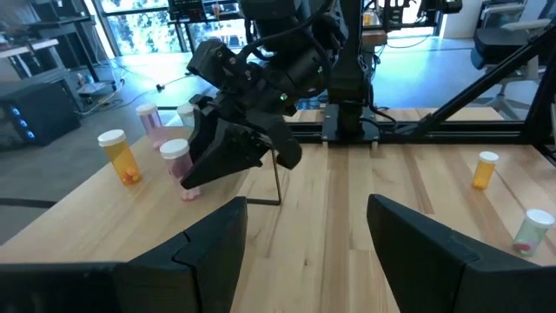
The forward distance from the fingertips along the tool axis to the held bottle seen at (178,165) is 7 inches.
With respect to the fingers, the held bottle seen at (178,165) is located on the left.
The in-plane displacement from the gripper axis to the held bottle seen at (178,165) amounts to 5 inches left and 2 inches down.
